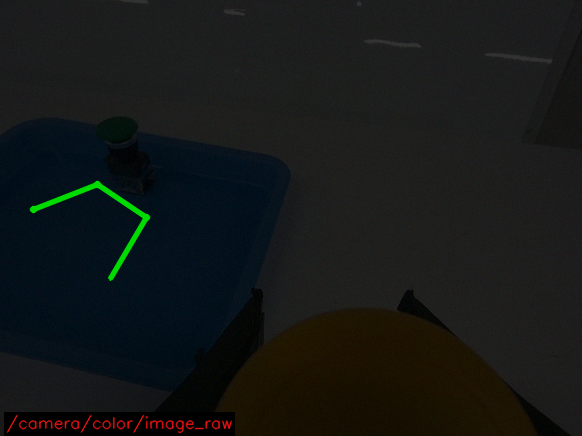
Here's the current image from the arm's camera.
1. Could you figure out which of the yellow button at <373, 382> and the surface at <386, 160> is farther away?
The surface at <386, 160>.
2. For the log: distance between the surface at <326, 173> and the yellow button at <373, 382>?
39 cm.
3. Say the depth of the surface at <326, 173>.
44 cm.
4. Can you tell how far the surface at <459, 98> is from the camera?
53 cm.
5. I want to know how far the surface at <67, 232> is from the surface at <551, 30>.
63 cm.
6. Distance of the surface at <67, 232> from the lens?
35 cm.
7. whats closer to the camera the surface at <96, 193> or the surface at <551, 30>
The surface at <96, 193>.
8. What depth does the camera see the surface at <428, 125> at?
55 cm.
